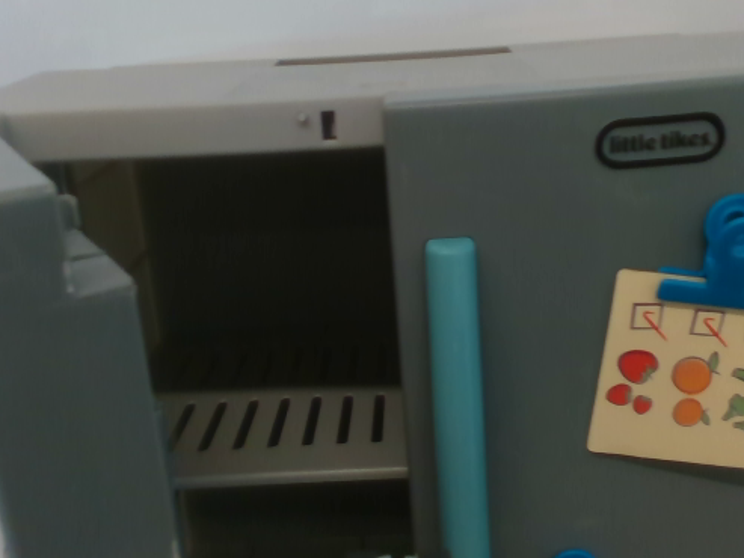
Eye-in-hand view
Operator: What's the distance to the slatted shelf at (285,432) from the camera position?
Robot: 46.3 cm.
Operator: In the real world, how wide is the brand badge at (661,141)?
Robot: 1.6 cm.
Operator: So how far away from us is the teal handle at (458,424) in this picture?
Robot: 32.8 cm.
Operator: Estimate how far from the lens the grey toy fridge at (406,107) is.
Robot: 31.7 cm.
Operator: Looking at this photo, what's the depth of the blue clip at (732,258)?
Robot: 31.8 cm.
